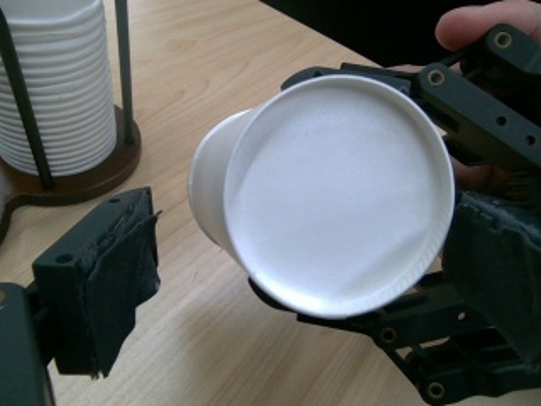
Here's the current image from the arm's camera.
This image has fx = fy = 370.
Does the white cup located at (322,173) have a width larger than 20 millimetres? yep
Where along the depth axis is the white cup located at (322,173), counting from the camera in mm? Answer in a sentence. It's 79 millimetres away.
